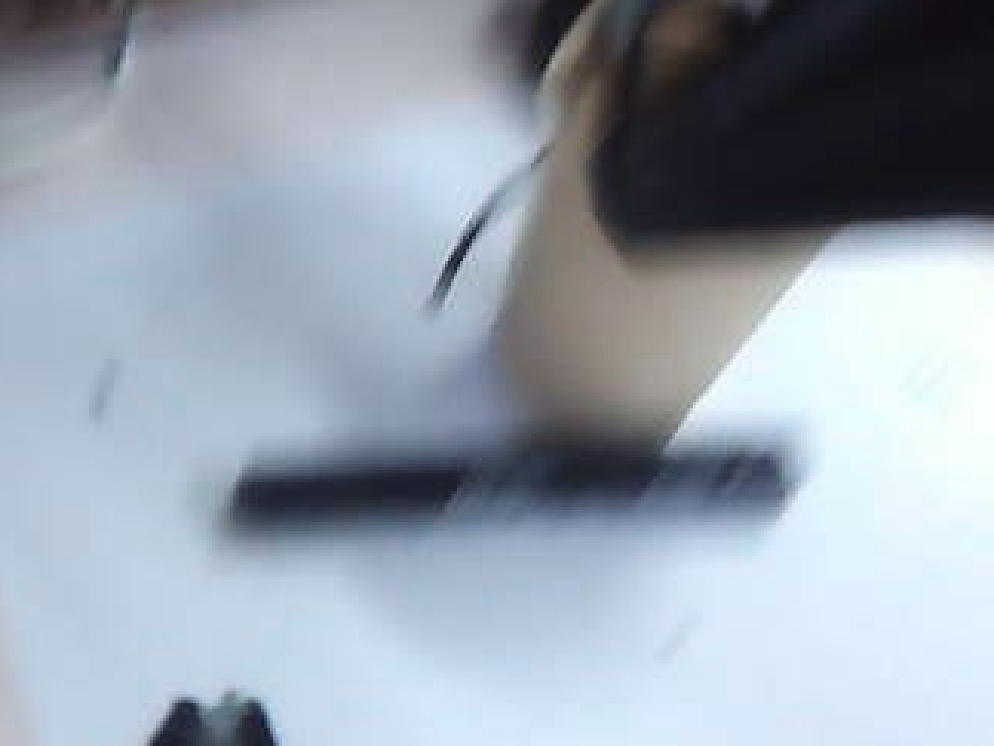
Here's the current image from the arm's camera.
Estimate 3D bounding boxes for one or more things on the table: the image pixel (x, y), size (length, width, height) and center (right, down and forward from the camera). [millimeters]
- black marker: [688, 480], [137, 12, 18], [4, 29, 341] mm

